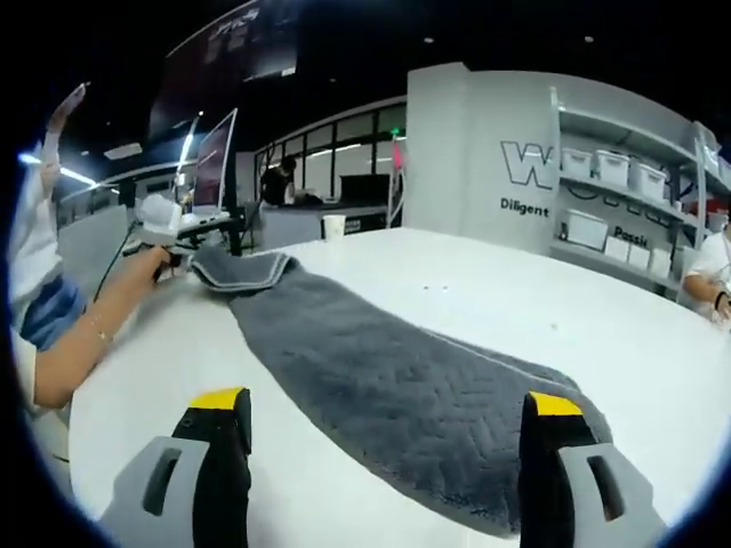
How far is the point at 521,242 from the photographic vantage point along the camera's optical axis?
7.149 ft

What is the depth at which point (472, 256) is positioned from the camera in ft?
2.167

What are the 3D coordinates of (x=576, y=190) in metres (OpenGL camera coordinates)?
(1.899, 0.910, -1.619)

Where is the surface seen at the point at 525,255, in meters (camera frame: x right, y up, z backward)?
(0.518, 0.103, -0.738)

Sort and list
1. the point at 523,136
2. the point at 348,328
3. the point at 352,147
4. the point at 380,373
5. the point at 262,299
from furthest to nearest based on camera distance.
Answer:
1. the point at 352,147
2. the point at 523,136
3. the point at 262,299
4. the point at 348,328
5. the point at 380,373

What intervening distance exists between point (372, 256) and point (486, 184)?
2209mm

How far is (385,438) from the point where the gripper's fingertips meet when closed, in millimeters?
60

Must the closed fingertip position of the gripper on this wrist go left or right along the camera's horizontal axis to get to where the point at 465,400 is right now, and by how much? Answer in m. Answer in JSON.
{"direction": "right", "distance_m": 0.062}

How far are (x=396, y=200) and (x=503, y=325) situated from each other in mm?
2574

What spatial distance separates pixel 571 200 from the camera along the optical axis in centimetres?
168.6

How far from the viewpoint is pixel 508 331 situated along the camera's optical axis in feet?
0.953

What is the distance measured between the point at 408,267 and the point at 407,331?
27.3 centimetres

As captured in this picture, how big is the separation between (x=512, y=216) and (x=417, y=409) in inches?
99.90

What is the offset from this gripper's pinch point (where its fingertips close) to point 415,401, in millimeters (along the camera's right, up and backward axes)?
(19, -41, -55)

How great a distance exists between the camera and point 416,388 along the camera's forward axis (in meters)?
0.196

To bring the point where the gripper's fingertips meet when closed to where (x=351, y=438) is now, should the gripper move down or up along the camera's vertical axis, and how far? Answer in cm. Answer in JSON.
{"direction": "down", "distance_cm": 5.6}

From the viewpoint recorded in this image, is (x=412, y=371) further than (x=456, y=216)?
No

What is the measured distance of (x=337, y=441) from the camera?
14.6 cm

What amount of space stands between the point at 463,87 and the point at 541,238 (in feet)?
6.032

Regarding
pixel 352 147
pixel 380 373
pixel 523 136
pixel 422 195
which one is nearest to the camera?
pixel 380 373

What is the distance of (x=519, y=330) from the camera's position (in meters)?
0.291

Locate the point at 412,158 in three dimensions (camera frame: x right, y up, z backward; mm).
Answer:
(389, 1450, -2492)

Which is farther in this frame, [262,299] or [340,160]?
[340,160]

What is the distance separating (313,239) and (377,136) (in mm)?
2295

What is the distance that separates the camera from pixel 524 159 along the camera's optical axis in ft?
6.195

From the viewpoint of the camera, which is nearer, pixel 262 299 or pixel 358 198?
pixel 262 299

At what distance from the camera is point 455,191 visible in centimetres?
238.0
